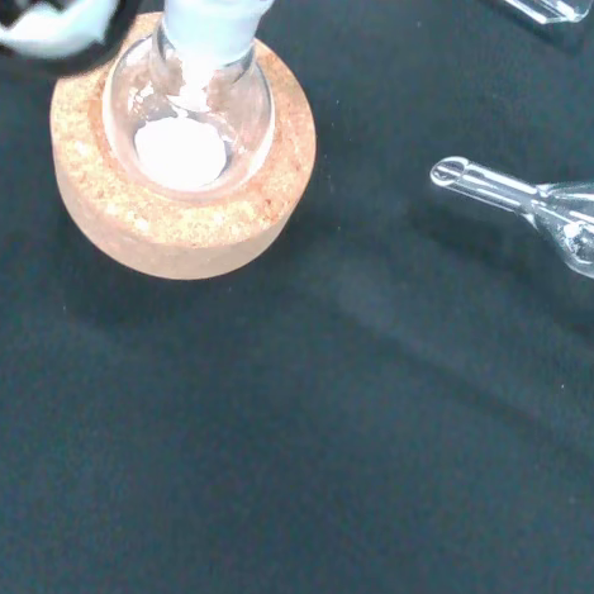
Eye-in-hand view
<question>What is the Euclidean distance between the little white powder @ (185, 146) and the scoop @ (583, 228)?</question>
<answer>14.1 centimetres</answer>
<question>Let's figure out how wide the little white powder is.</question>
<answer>2.5 centimetres</answer>
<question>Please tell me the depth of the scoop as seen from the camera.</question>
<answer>27.1 centimetres</answer>
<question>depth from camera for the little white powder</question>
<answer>22.4 centimetres</answer>
